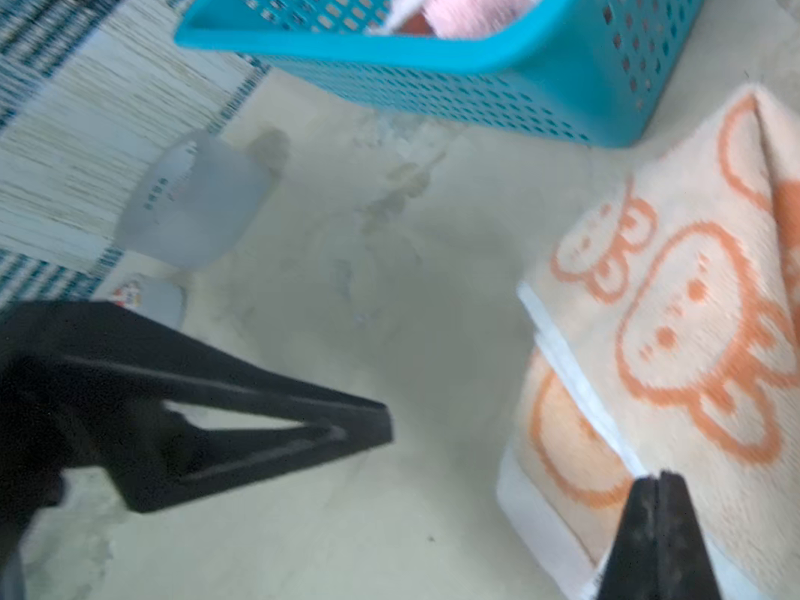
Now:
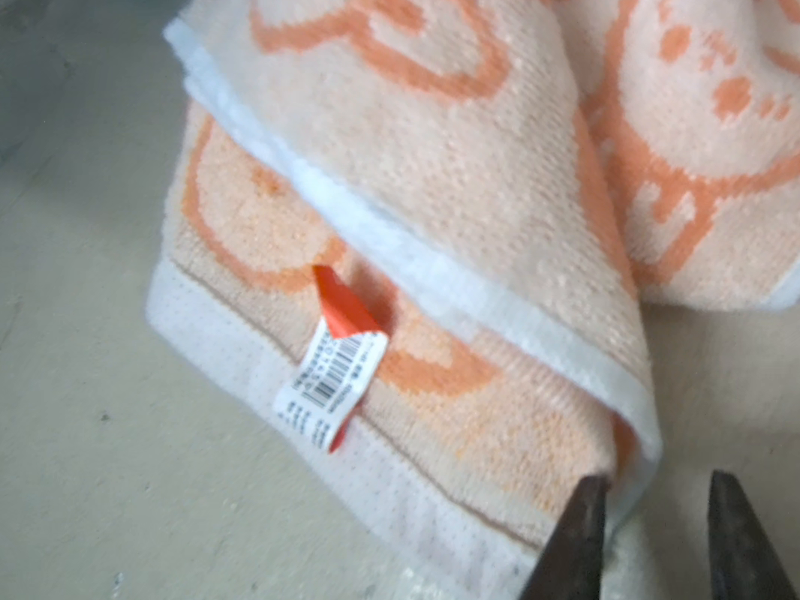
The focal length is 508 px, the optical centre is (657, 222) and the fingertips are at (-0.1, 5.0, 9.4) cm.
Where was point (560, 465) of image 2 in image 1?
out of view
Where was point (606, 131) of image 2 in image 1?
out of view
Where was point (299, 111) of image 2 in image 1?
[650, 442]
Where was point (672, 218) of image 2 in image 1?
out of view
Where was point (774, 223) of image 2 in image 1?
out of view
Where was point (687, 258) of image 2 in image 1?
out of view
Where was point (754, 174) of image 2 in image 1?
out of view
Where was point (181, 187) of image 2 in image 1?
[527, 414]
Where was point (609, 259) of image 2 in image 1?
out of view
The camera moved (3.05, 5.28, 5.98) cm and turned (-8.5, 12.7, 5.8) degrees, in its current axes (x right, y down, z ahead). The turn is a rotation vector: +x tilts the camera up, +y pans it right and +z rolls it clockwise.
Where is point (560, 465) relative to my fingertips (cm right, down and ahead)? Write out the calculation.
Same point in image 1: out of view, so can't triangulate
Depth: about 9.6 cm
Right of the camera: about -1.8 cm
Down from the camera: about 4.3 cm
From the fingertips = (right, down, depth) - fingertips = (-1.8, 4.3, 9.6) - (-0.1, 5.0, 9.4) = (-1.7, -0.7, 0.2) cm
Would the fingertips close on that exact spot? maybe
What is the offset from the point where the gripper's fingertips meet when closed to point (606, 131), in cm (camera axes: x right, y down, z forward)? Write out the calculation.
Same point in image 1: out of view, so can't triangulate
Depth: about 9.8 cm
Right of the camera: about -1.0 cm
Down from the camera: about -1.6 cm
From the fingertips = (right, down, depth) - fingertips = (-1.0, -1.6, 9.8) - (-0.1, 5.0, 9.4) = (-0.9, -6.6, 0.4) cm
Would the fingertips close on that exact spot? no
